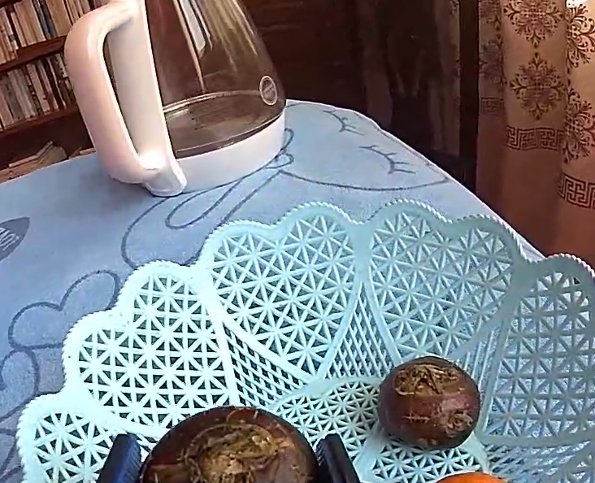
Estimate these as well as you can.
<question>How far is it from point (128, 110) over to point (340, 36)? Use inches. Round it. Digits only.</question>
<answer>68</answer>
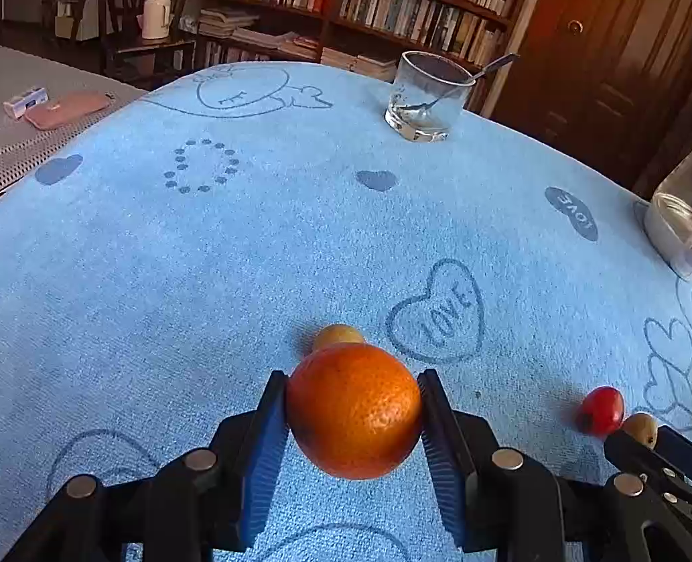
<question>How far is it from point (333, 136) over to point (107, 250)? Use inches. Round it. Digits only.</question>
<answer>9</answer>
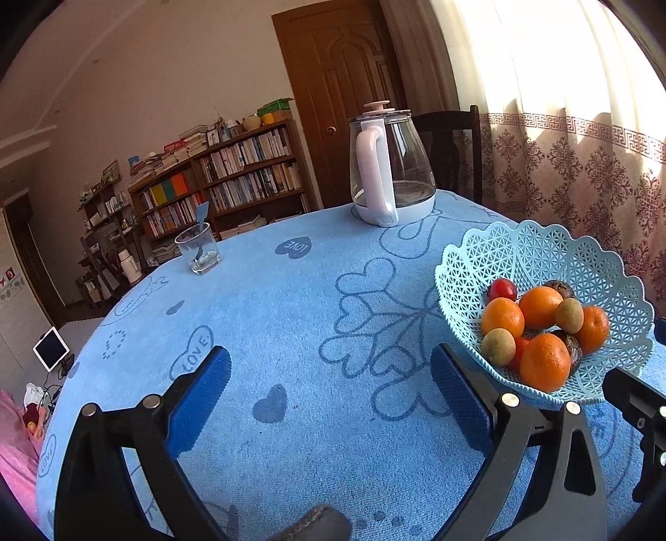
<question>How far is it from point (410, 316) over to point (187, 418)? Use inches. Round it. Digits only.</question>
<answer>8</answer>
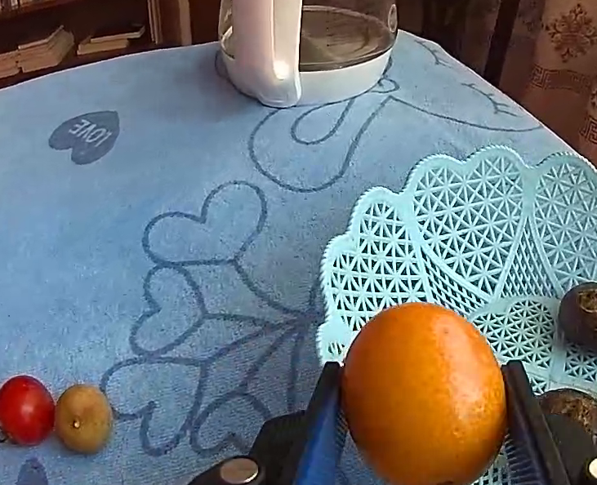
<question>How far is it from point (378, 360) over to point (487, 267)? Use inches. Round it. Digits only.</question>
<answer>7</answer>
